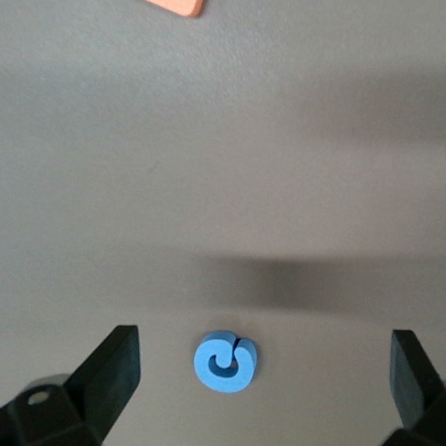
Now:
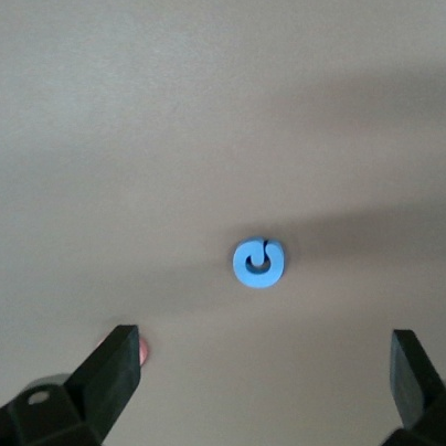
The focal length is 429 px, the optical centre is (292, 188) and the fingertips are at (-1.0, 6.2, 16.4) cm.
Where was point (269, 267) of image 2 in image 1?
[236, 372]
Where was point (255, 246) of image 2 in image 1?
[223, 346]
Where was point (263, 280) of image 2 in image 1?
[228, 385]
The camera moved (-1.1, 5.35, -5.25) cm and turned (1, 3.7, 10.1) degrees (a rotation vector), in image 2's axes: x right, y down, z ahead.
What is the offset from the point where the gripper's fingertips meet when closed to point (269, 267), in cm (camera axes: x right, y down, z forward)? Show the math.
Match in image 1: (236, 372)
Lens distortion: small
With the camera's turn undone = (236, 372) rotated by (-1, -3.7, -10.1) degrees = (242, 392)
Parallax in y = 392 - 267 = 125 px
Pixels from centre = 392 - 188 = 204 px
Depth = (focal length * move down - pixels from centre * move ahead) / parallax = (429 * 5.35 - 204 * (-5.25)) / 125 = (2295.15 - (-1071)) / 125 = 3366.15 / 125 = 26.9 cm
Right of the camera = (x - centre x) * depth / focal length = (269 - 292) * 26.9 / 429 = -1.4 cm
Down from the camera = (y - centre y) * depth / focal length = (267 - 188) * 26.9 / 429 = 5.0 cm
From the fingertips = (right, down, depth) - fingertips = (-1.4, 5.0, 26.9) - (-1.0, 6.2, 16.4) = (-0.4, -1.2, 10.5) cm
Would closing now pinch that exact spot? no
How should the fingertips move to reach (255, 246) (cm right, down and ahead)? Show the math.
Match in image 1: (223, 346)
Lens distortion: small
With the camera's turn undone = (223, 346) rotated by (-1, -3.7, -10.1) degrees = (224, 369)
Parallax in y = 369 - 246 = 123 px
Pixels from centre = 369 - 188 = 181 px
Depth = (focal length * move down - pixels from centre * move ahead) / parallax = (429 * 5.35 - 181 * (-5.25)) / 123 = (2295.15 - (-950.25)) / 123 = 3245.4 / 123 = 26.4 cm
Right of the camera = (x - centre x) * depth / focal length = (255 - 292) * 26.4 / 429 = -2.3 cm
Down from the camera = (y - centre y) * depth / focal length = (246 - 188) * 26.4 / 429 = 3.6 cm
From the fingertips = (right, down, depth) - fingertips = (-2.3, 3.6, 26.4) - (-1.0, 6.2, 16.4) = (-1.3, -2.6, 10.0) cm
Would closing now pinch that exact spot? no
